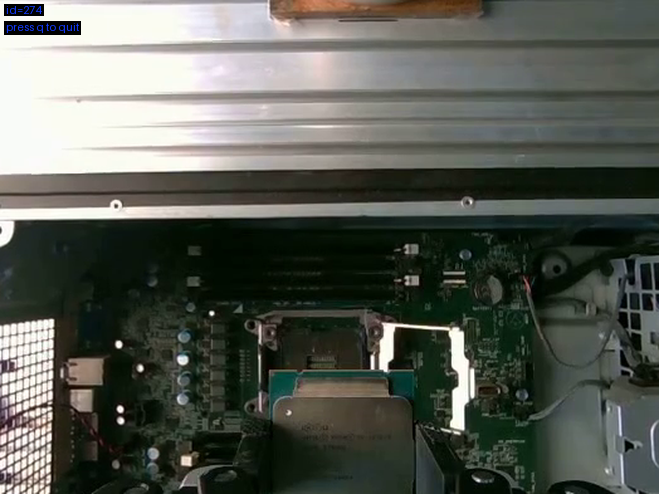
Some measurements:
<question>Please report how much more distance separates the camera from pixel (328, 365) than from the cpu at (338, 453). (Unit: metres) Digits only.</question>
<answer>0.184</answer>
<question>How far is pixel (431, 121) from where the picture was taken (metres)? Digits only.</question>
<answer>0.369</answer>
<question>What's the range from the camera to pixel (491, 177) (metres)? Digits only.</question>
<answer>0.195</answer>
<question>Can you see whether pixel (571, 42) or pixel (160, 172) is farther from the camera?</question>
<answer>pixel (571, 42)</answer>
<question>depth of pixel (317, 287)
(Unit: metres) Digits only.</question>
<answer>0.338</answer>
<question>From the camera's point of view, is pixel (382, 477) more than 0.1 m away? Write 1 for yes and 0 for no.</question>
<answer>1</answer>
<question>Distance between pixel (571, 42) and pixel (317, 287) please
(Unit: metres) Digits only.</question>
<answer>0.266</answer>
